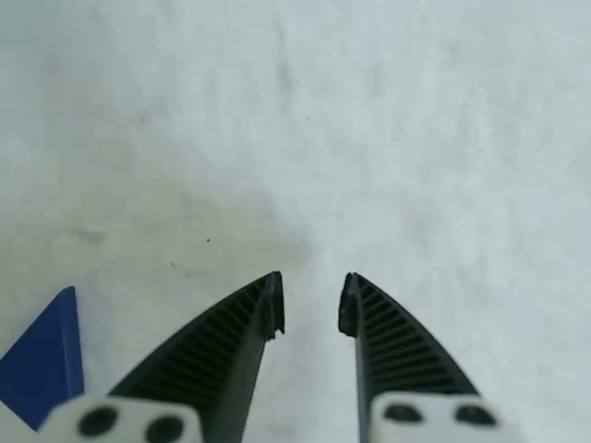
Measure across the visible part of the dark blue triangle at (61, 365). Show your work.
True size ≈ 2.7 cm
Edge pixels: (24, 332), (83, 385)
Size in pixels = √((83 − 24)² + (385 − 332)²) = 79 px
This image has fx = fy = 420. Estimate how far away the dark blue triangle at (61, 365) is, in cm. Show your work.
Distance = focal length × true size / size in pixels = 420 × 2.7 / 79 = 14.4 cm
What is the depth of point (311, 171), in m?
0.14
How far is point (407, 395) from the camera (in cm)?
7.9
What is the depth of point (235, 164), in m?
0.14
